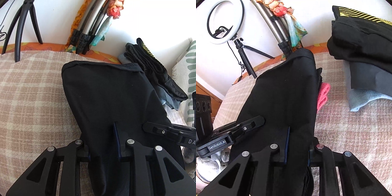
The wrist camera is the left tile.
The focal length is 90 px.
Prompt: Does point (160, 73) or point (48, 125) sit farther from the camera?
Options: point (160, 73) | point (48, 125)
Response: point (160, 73)

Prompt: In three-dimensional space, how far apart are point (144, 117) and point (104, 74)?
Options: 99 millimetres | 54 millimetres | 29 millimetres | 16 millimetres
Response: 99 millimetres

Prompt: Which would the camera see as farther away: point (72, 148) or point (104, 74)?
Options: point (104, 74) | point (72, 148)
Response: point (104, 74)

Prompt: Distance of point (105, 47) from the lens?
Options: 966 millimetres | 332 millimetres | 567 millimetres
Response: 332 millimetres

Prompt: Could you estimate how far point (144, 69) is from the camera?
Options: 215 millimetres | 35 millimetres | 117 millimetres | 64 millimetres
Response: 215 millimetres

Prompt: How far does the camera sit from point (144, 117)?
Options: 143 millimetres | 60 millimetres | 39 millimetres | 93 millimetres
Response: 143 millimetres

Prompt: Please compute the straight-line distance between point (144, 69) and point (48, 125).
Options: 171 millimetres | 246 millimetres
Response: 246 millimetres

